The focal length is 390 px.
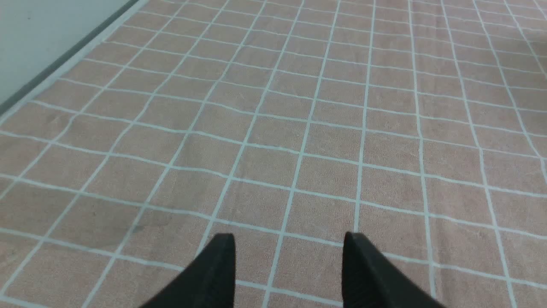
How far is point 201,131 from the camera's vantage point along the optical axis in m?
0.328

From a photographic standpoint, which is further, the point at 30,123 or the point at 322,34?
the point at 322,34

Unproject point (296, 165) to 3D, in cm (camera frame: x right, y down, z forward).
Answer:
(1.6, 0.6, 30.5)

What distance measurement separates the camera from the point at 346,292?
0.363 ft

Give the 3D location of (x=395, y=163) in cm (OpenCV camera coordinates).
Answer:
(9.8, 0.4, 31.6)

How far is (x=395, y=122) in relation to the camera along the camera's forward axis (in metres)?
0.357

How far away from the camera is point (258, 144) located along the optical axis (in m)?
0.321

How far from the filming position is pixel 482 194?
297mm

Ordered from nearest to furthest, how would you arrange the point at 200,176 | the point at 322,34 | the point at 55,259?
1. the point at 55,259
2. the point at 200,176
3. the point at 322,34

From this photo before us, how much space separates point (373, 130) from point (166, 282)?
0.709ft

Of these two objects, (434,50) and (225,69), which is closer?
(225,69)

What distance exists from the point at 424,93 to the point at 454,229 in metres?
0.172

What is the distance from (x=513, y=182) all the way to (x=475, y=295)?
0.120 meters

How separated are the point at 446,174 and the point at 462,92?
134 millimetres

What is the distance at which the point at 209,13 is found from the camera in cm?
49.7

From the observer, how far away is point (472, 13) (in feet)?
1.838

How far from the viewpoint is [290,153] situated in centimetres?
31.6

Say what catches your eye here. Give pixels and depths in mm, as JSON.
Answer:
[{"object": "checked worktop", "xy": [299, 128], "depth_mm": 341}]
